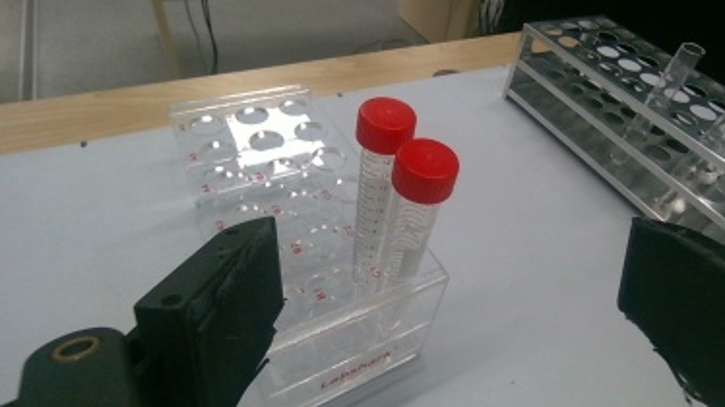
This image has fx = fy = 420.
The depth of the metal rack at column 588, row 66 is 12.9 inches.
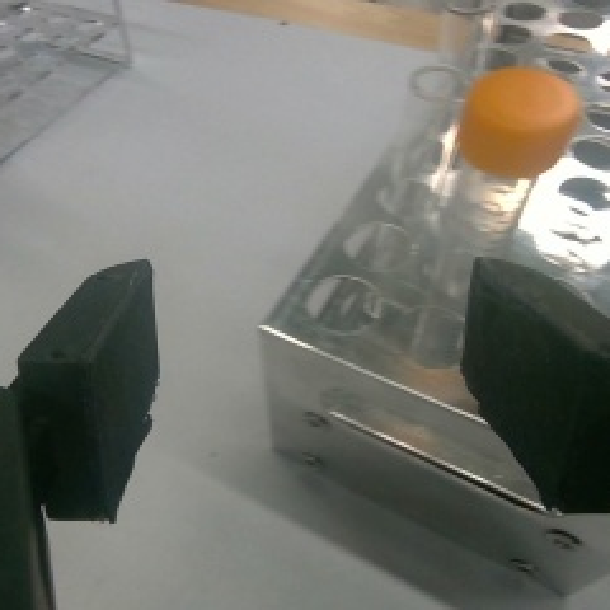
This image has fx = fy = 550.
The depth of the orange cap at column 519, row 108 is 3.9 inches.
